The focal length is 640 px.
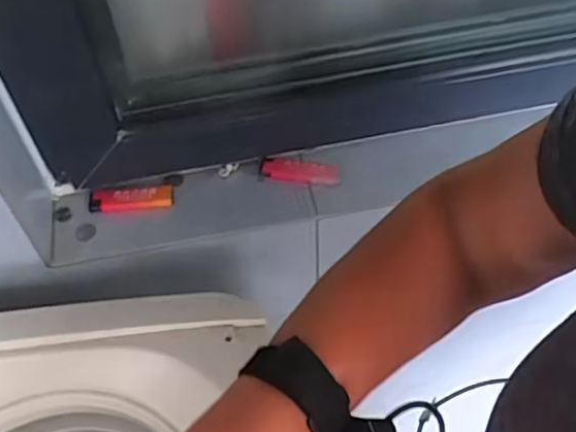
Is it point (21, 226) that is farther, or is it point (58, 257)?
point (58, 257)

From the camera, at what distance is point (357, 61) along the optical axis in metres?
0.64

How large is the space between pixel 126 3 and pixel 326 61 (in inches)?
23.78

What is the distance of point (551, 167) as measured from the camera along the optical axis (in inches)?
11.61

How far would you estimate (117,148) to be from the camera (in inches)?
24.00

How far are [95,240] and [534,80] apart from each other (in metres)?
0.45

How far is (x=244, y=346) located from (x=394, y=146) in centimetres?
26.0

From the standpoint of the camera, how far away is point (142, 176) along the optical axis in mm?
639

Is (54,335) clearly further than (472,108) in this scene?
No

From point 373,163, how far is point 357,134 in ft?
0.11

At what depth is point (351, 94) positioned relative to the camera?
63.2cm

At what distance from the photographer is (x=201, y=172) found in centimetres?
64.6

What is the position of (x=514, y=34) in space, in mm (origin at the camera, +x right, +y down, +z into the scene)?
(229, -183, 654)

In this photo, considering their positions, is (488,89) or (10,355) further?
(488,89)

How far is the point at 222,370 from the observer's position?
1.736ft

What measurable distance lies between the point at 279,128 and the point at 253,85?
0.162 ft

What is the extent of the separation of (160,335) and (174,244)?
0.332 feet

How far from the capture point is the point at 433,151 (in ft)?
2.15

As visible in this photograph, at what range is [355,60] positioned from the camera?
25.38 inches

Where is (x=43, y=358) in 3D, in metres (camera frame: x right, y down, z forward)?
(-0.202, 0.118, 0.524)

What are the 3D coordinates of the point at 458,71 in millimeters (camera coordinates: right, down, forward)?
(168, -142, 634)
